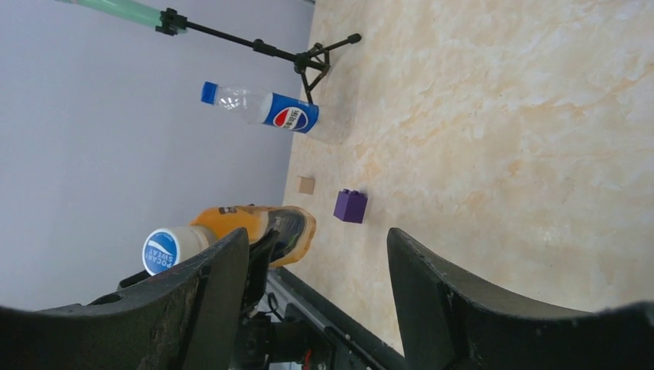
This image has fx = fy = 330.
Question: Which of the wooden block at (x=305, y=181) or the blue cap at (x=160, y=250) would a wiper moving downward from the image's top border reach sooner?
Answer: the wooden block

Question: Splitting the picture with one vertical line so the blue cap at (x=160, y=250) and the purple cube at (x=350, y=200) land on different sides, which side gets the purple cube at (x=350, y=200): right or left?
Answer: right

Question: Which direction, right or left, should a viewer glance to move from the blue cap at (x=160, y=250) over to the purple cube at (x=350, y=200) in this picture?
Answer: right

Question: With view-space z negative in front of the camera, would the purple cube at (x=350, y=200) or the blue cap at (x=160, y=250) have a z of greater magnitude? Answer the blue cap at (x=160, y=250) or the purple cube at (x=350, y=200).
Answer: the purple cube

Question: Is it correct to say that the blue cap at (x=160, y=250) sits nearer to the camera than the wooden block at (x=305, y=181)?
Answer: yes

